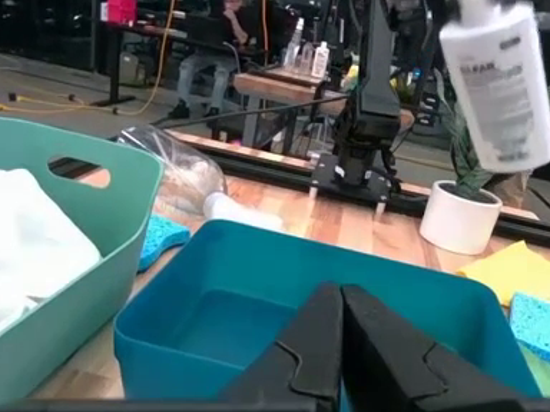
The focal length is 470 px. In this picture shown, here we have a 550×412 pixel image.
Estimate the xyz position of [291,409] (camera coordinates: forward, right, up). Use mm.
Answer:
(34, 1, -15)

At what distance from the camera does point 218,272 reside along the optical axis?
428 mm

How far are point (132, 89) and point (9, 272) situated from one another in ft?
13.606

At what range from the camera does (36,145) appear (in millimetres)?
412

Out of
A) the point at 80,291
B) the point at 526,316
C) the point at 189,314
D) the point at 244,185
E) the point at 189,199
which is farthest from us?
the point at 244,185

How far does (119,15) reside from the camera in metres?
3.658

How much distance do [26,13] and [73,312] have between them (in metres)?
5.202

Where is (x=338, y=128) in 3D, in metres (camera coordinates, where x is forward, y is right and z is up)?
(0.730, 0.101, 0.122)

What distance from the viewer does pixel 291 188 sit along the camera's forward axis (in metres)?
0.751

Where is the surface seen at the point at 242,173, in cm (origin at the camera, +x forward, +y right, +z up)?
(76.1, -5.1, 5.2)

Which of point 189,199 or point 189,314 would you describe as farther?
point 189,199

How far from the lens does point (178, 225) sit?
0.509 meters

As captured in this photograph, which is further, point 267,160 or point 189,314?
point 267,160

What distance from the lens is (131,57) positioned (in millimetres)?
4051

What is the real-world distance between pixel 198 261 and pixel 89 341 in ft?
0.341

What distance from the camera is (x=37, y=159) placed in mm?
413

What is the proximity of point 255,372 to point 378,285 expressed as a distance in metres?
0.363

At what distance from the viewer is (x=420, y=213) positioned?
731 mm

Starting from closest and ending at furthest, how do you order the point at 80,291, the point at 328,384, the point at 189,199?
1. the point at 328,384
2. the point at 80,291
3. the point at 189,199

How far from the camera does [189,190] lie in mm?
543

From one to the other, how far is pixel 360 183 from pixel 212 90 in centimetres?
325.0

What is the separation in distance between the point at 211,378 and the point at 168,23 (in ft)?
12.596

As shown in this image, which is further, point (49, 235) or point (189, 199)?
point (189, 199)
